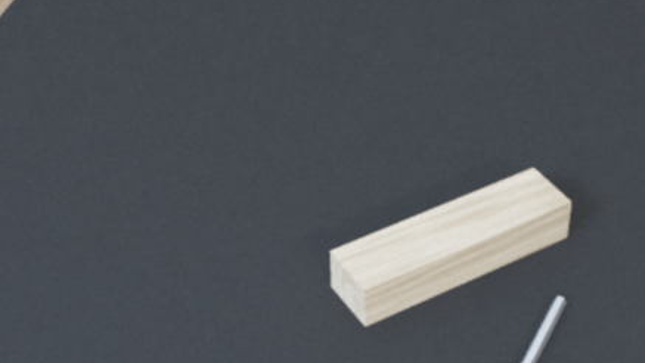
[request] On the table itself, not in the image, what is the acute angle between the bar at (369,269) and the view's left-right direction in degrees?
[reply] 30°
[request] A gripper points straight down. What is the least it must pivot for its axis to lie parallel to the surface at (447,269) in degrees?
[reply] 0°
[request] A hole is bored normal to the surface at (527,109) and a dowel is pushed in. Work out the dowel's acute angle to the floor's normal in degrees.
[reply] 0°
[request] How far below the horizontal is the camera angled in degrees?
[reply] 39°
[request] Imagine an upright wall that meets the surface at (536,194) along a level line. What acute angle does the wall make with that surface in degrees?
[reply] 90°
